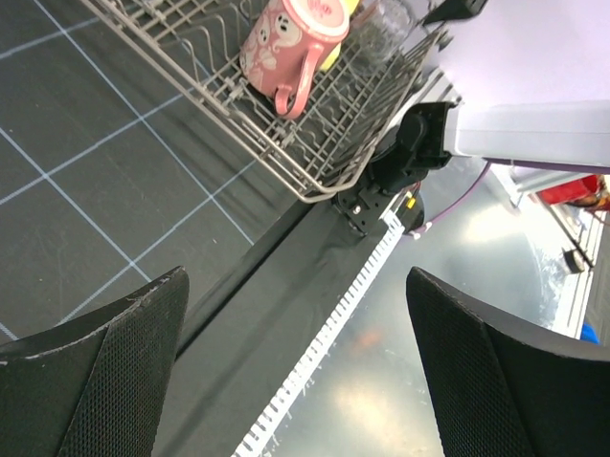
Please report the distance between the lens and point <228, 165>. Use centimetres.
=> 43.2 cm
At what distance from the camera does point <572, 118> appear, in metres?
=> 0.323 m
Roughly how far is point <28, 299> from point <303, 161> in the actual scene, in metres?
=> 0.322 m
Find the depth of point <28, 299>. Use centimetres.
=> 30.6 cm
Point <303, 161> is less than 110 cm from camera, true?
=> Yes
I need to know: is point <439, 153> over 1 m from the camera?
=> No
